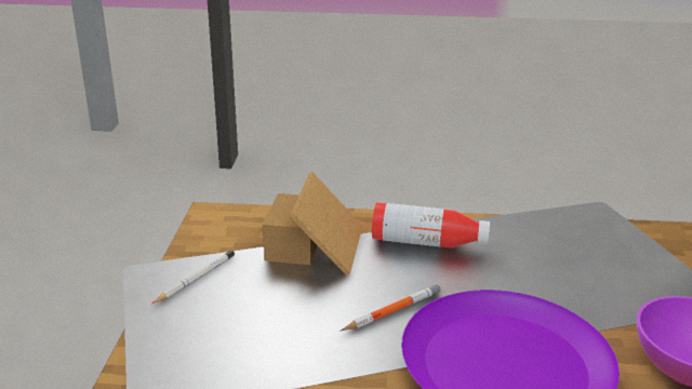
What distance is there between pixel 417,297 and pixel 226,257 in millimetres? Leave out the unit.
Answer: 252
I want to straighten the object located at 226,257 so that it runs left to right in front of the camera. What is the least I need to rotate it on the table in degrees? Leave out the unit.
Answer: 56
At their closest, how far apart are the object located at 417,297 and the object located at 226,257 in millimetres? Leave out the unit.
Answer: 201
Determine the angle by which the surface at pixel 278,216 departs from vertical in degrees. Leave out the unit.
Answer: 90
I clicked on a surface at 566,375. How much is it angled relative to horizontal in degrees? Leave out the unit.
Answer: 0
